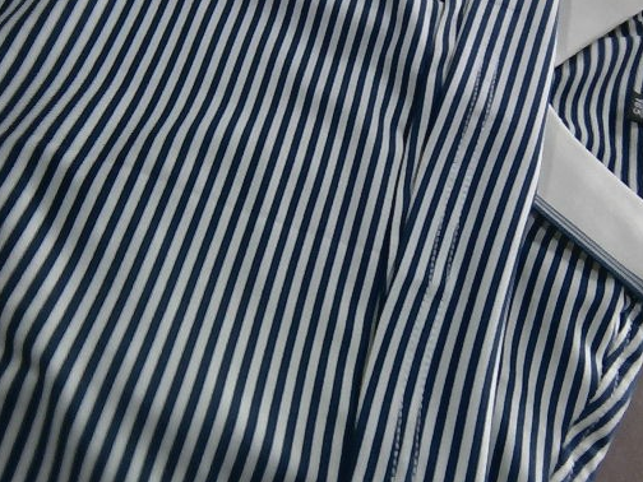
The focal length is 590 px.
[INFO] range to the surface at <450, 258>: 216 millimetres
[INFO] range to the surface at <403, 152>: 235 millimetres
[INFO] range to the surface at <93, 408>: 177 millimetres
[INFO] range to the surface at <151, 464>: 177 millimetres
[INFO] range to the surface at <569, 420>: 212 millimetres
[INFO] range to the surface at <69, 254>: 194 millimetres
